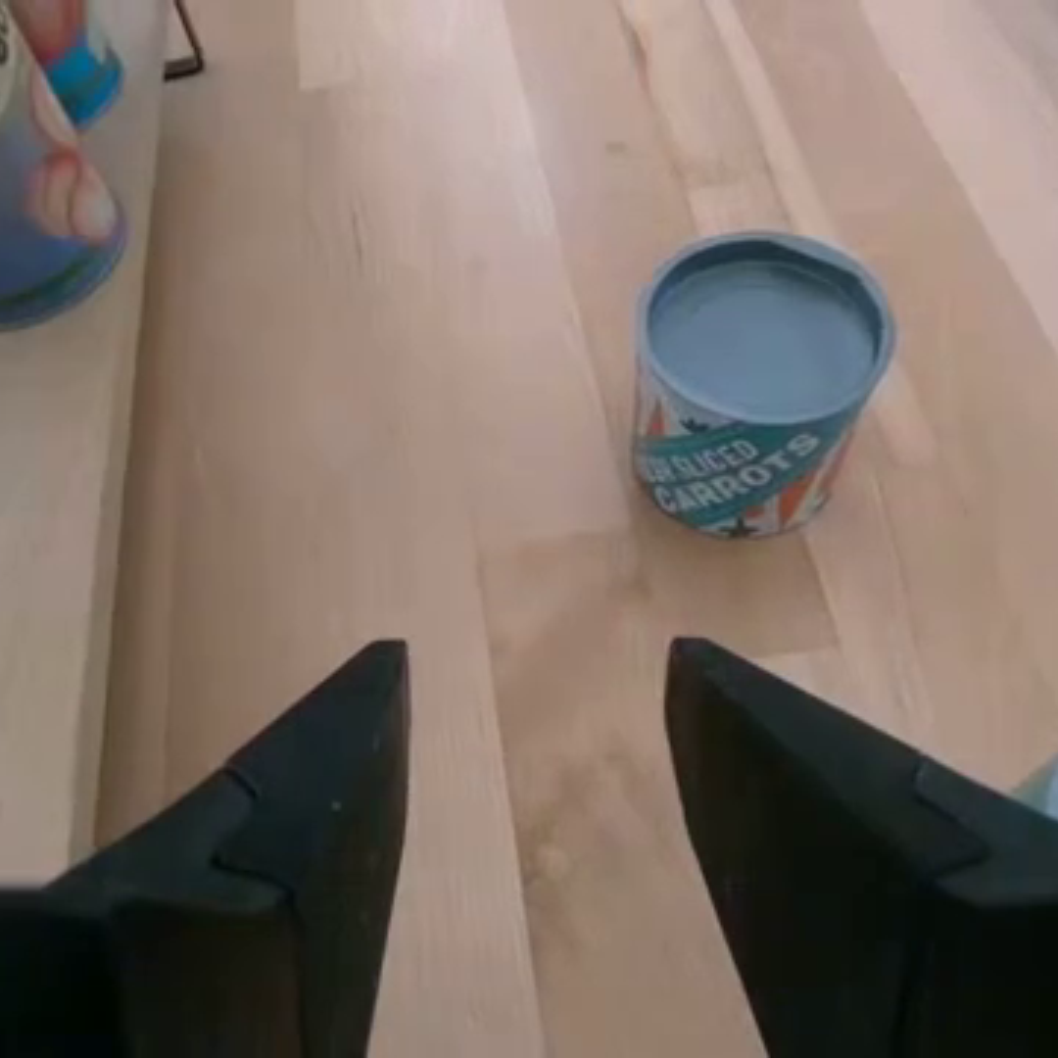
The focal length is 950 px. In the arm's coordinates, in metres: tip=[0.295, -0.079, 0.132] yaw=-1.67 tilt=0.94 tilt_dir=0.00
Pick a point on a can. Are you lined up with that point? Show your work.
Can: at (762, 318)
Spot straight below the gripper: (584, 925)
Offset right in the image ≈ 0.058 m
Offset up in the image ≈ 0.142 m
Image right, in the arm's axes = (cos(yaw), sin(yaw)) = (cos(-1.67), sin(-1.67)) = (-0.099, -0.995)
Image up, in the arm's axes = (-sin(yaw), cos(yaw)) = (0.995, -0.099)
Move = offset right · image right + offset up · image up = 0.058 · (-0.099, -0.995) + 0.142 · (0.995, -0.099) = (0.136, -0.072) m
New position = tip + move = (0.295, -0.079) + (0.136, -0.072) = (0.431, -0.151) m
Distance to move = √(0.136² + (-0.072)²) = 0.154 m
Lined up (within 0.02 m)? 0.154 ≥ 0.02, so no
